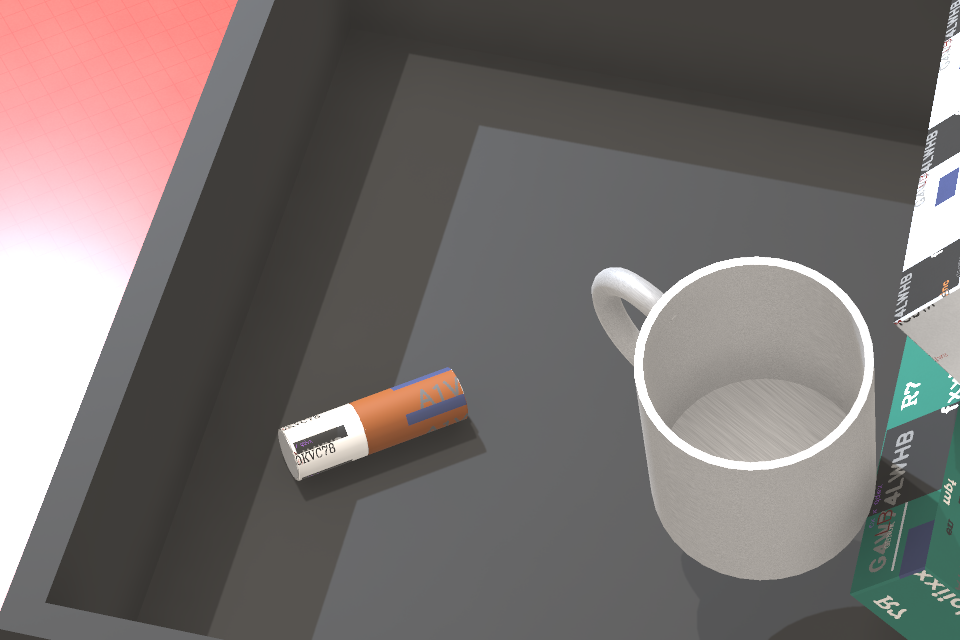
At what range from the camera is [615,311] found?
4.294 ft

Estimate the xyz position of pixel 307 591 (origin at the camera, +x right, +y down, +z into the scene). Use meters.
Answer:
(-0.064, 0.101, 1.364)

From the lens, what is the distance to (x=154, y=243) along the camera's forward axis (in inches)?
51.78

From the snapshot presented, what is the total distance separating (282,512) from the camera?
4.546 ft

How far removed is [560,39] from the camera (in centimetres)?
150.9

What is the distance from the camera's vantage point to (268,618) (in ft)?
4.451

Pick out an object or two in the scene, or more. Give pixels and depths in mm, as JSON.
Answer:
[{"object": "mug", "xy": [751, 399], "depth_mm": 1334}]

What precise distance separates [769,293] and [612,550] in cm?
14.5

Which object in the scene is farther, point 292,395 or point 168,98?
point 168,98

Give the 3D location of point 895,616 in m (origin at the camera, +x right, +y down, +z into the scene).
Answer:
(0.146, 0.104, 1.294)

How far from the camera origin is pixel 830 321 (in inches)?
50.14

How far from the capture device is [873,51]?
1.469 metres

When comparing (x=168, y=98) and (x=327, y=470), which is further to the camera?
(x=168, y=98)

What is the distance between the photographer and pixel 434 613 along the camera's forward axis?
1358 millimetres

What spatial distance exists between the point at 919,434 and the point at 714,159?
212 mm

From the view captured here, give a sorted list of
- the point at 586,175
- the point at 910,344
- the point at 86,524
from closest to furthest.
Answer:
the point at 86,524, the point at 910,344, the point at 586,175

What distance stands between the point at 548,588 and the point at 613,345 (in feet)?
0.381

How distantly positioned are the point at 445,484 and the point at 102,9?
28.6cm
